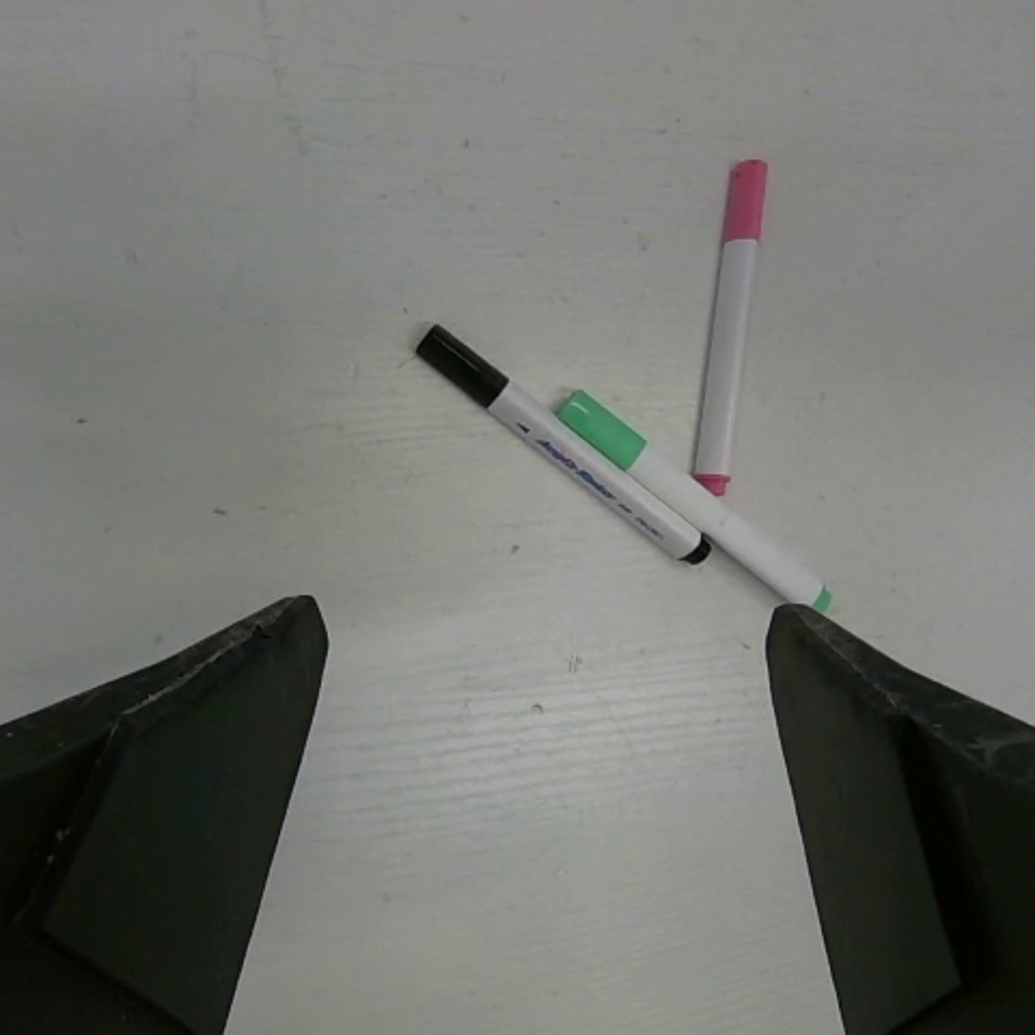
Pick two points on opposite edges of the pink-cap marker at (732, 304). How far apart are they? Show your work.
Actual span ≈ 12.1 cm
Edges: (709, 489), (751, 160)
Span in the image = √((751 - 709)² + (489 - 160)²) = 332 px
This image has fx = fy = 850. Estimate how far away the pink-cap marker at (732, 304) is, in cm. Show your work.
Depth = focal length × actual span / span in the image = 850 × 12.1 / 332 = 31.0 cm
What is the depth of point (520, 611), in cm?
29.1
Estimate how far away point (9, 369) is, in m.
0.247
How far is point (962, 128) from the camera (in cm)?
34.2
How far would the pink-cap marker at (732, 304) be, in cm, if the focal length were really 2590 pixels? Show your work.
Depth = focal length × actual span / span in the image = 2590 × 12.1 / 332 = 94.4 cm
